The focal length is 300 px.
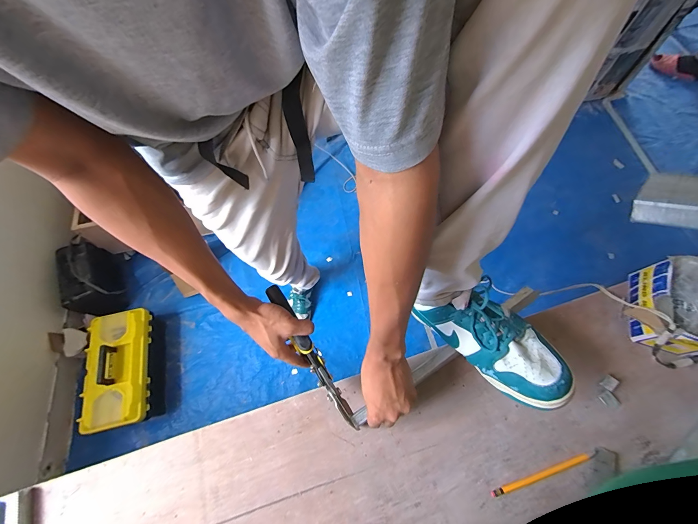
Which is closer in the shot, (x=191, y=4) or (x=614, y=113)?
(x=191, y=4)

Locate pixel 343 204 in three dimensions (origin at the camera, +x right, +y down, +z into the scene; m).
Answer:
(-0.026, -0.294, 1.522)

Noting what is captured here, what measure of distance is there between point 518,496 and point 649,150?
2.081 metres

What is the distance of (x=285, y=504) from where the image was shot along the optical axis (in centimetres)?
45.7

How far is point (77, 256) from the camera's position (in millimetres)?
1189

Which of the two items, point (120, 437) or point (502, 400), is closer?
point (502, 400)

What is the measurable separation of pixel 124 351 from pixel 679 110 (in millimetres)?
2963

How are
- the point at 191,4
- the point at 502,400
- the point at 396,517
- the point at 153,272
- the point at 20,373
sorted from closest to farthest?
the point at 191,4 → the point at 396,517 → the point at 502,400 → the point at 20,373 → the point at 153,272

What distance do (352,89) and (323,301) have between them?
46.42 inches

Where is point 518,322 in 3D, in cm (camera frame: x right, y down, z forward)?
(24.9, 8.8, 44.2)

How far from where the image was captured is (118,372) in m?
1.058

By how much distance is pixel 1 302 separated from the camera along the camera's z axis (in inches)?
43.45

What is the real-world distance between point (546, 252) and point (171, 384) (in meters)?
1.672

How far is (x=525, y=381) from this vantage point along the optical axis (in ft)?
1.282

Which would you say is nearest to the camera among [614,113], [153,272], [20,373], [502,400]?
[502,400]

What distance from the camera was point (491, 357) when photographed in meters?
0.421

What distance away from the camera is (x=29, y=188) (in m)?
1.205

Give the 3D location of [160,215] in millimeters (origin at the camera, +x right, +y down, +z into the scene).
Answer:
(-226, -56, 361)

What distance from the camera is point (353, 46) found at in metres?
0.169

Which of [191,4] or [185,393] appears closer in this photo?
[191,4]

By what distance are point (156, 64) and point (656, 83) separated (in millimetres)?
2599

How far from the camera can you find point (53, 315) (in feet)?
3.933

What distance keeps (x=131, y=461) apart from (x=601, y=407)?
767 mm
